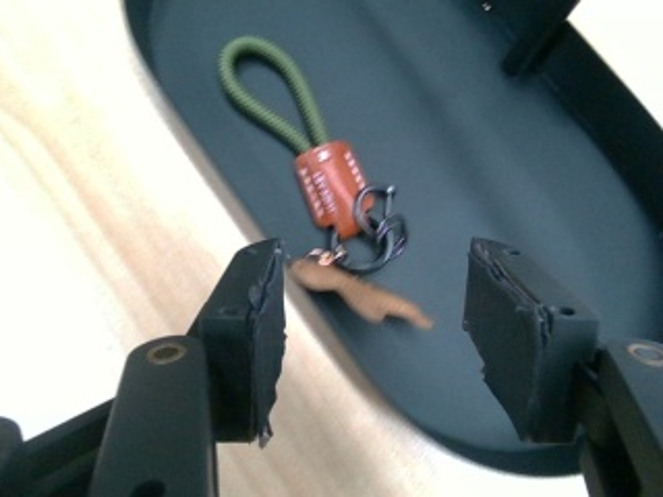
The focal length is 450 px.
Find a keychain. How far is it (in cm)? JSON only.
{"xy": [342, 197], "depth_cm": 19.6}
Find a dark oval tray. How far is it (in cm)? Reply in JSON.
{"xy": [529, 160], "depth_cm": 20.6}
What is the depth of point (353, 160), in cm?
20.1
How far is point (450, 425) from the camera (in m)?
0.184
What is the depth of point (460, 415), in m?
0.185
